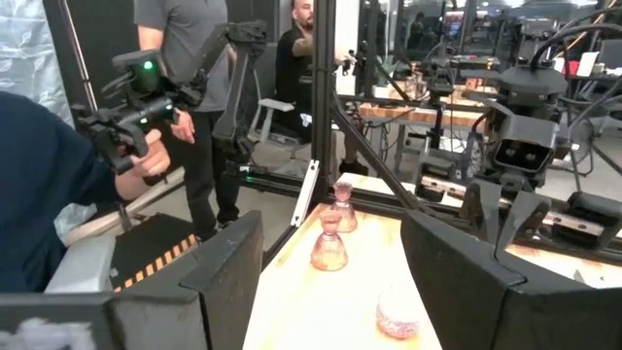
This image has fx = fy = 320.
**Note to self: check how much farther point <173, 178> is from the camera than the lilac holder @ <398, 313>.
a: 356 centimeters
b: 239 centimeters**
b

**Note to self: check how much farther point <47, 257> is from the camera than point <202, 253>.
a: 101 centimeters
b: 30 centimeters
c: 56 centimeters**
c

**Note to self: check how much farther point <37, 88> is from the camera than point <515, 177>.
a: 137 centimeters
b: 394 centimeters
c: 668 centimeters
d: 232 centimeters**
a

